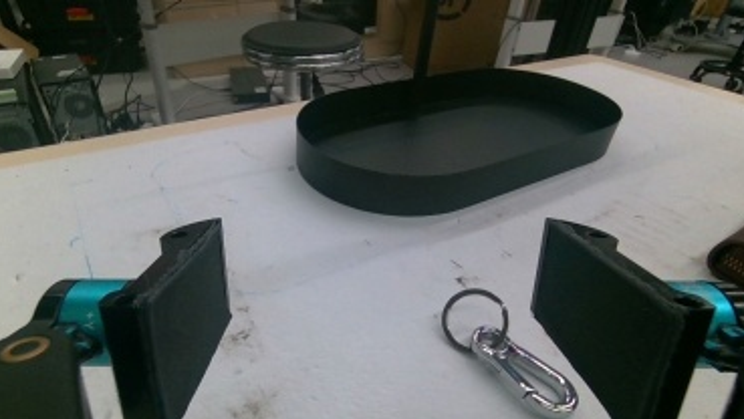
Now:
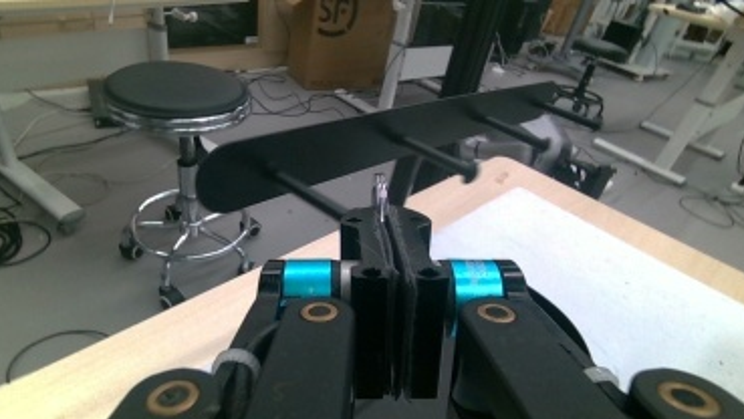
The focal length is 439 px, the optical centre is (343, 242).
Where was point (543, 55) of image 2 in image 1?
[692, 34]
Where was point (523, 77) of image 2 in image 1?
[663, 58]
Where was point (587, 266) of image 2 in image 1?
[651, 100]
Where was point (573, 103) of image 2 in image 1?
[726, 78]
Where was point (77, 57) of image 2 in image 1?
[224, 35]
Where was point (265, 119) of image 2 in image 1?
hidden
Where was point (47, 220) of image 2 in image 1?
hidden
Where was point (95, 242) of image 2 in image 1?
hidden
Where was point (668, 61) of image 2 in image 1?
out of view
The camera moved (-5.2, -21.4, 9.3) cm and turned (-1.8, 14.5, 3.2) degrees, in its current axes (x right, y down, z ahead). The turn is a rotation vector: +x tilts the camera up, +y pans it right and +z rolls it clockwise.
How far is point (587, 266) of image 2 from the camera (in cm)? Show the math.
Match in image 1: (651, 100)
Lens distortion: small
With the camera's turn undone = (651, 100) rotated by (1.8, -14.5, -3.2) degrees = (502, 91)
Disparity in y = 91 - 266 = -175 px
Pixels from centre = 91 - 242 = -151 px
Depth = (focal length * move down - pixels from centre * move ahead) / disparity = (439 * (-21.4) - (-151) * 9.3) / (-175) = (-9394.6 - (-1404.3)) / (-175) = -7990.3 / (-175) = 45.7 cm
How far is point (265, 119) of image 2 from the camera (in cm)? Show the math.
Match in image 1: hidden, so can't triangulate
Estimated depth ≈ 207.4 cm
